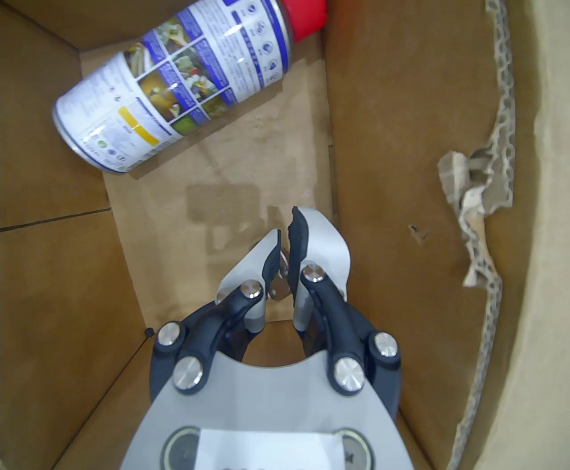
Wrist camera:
Depth of the spray can at column 178, row 85 from the viewer in centimetres? A rough figure will do. Return JSON. -> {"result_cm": 13}
what is distance of point column 124, row 76 to the camera
Use centimetres. A rough figure will do. Return JSON. -> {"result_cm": 12}
Out of point column 181, row 329 and point column 227, row 107, which is closer in? Return JSON. -> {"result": "point column 181, row 329"}
Does the gap between the lens and point column 313, row 275 exceed 4 cm? Return JSON. -> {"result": true}
Is it the case that point column 256, row 434 is closer to the camera than point column 74, row 169? Return JSON. -> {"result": true}
Find the distance between point column 181, row 315 and the camera. Use centimetres. A rough figure will do. Return JSON. -> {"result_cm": 23}
Estimate the distance that separates point column 124, row 76 and the spray can at column 178, row 85. Use centimetres. A rough figure will do. Return JSON. -> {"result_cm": 3}
